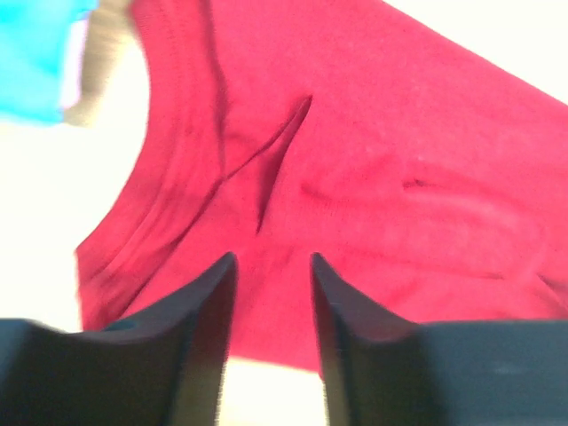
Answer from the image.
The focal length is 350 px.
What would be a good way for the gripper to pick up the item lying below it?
Pinch a raised fold and lift gently.
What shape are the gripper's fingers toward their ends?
Narrow and tapered.
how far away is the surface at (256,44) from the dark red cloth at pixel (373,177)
about 4.3 inches
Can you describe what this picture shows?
Two dark gripper fingers reach over a wrinkled red cloth on a bright white surface, with part of a blurry turquoise item in the top left corner.
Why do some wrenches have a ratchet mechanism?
It lets you keep turning a bolt in one direction without taking the wrench off to reset it after each swing.
